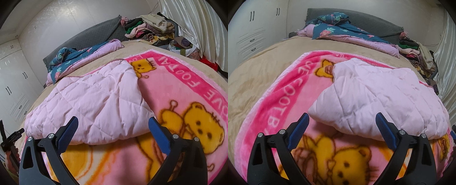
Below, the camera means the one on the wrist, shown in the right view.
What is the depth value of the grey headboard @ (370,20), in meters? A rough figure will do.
1.31

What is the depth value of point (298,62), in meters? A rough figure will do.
0.39

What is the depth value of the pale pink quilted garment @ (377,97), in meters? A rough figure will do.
0.16

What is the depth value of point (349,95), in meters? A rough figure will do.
0.15

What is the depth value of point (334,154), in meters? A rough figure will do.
0.13

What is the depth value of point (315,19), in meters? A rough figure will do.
1.05

